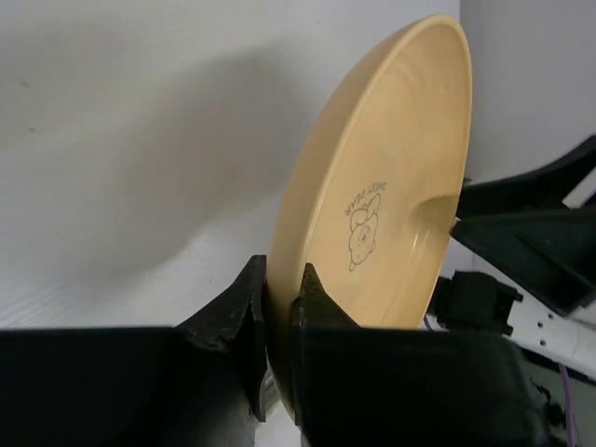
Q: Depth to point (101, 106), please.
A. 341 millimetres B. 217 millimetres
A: B.
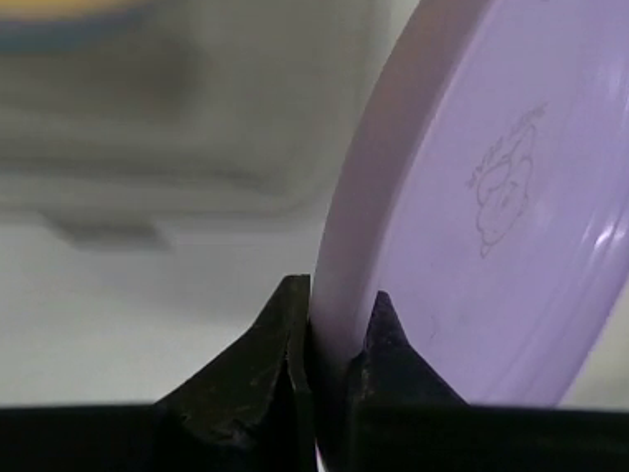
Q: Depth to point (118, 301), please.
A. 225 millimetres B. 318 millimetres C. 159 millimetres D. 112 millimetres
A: B.
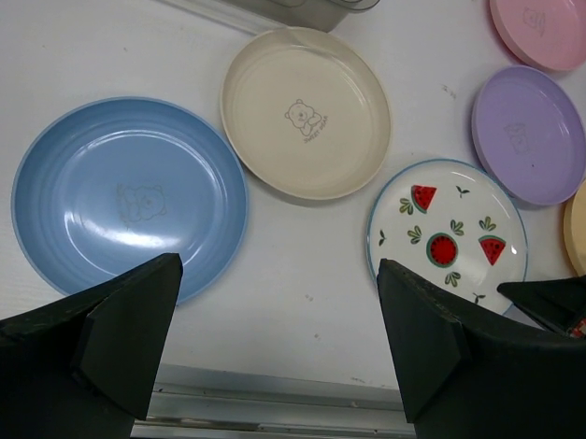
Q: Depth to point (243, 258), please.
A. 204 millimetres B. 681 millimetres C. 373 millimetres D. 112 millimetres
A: C.
